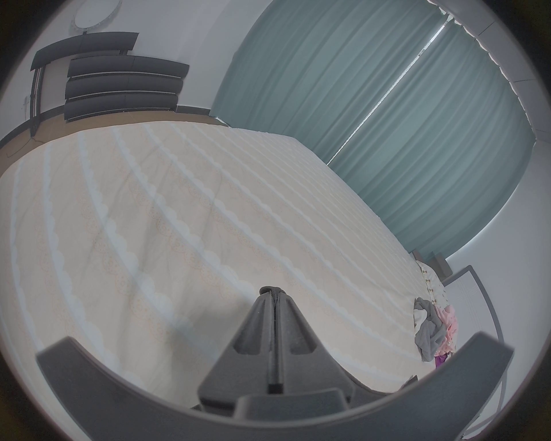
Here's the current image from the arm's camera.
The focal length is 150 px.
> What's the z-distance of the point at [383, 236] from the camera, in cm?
It's about 71.9 cm away.
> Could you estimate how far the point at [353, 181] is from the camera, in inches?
I'd say 49.3 in.
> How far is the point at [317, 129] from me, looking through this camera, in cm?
Maybe 121.8 cm.
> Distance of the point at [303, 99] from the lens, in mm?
The depth is 1154 mm.
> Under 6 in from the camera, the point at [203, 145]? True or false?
False
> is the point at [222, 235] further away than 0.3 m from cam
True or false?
False
